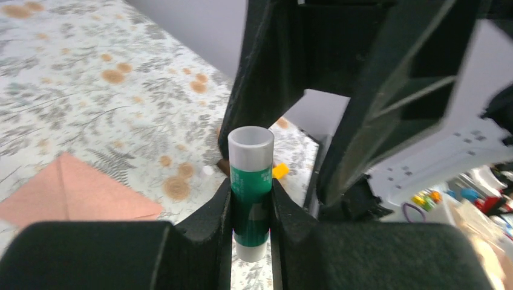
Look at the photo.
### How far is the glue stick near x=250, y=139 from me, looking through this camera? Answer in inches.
4

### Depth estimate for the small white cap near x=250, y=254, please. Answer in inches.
5

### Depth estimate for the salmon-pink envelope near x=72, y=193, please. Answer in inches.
14

